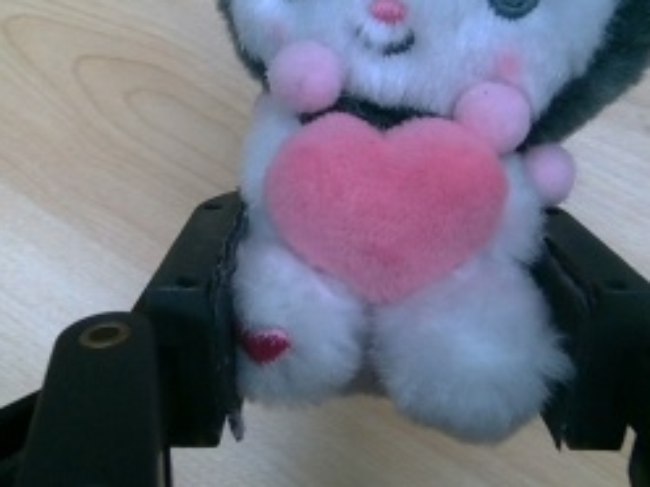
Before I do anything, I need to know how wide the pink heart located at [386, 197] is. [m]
0.029

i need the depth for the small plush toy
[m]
0.076

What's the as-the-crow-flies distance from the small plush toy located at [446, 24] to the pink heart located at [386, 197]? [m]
0.025

